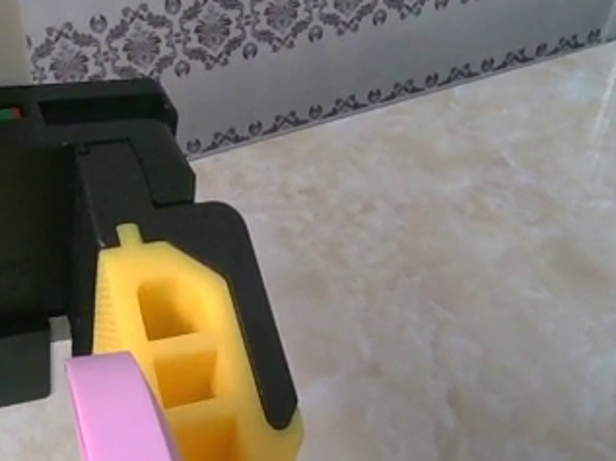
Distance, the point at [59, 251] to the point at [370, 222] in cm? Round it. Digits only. 44
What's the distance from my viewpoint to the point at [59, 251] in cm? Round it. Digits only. 14
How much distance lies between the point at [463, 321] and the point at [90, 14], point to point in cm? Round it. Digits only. 36
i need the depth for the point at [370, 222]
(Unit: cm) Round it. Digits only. 57
